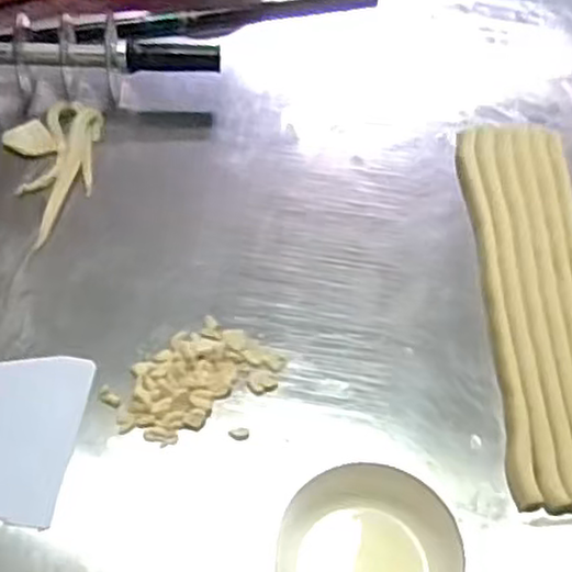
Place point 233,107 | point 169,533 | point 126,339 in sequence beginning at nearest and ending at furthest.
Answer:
point 169,533 < point 126,339 < point 233,107

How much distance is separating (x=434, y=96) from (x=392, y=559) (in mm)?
577

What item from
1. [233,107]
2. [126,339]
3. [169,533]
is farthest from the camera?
[233,107]

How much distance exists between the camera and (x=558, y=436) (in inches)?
26.49

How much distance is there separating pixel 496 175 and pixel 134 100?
0.405 metres

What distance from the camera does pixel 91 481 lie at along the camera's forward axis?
2.163 ft

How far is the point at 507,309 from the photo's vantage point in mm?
751

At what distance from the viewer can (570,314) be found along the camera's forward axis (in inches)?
29.25

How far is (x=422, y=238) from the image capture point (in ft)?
2.672

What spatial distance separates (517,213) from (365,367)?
0.236 m

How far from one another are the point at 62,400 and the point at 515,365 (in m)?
0.404

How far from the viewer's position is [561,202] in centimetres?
82.0

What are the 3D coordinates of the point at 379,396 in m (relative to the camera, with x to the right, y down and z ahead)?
(0.084, 0.101, 0.711)

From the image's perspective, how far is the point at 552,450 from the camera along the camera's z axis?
66.7cm

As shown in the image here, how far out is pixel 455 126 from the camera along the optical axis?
89.8 centimetres

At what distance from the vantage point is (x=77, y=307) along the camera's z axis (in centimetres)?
75.8

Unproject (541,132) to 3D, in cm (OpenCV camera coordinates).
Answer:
(27.7, -16.5, 86.7)

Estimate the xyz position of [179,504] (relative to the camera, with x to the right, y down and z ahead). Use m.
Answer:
(-0.089, 0.183, 0.655)

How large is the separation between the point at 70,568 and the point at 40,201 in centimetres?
37.7

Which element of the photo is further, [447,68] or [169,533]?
[447,68]

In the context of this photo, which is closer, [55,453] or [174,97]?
[55,453]

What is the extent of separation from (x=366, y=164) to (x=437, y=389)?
28.0 cm

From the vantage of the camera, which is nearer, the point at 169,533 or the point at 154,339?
the point at 169,533
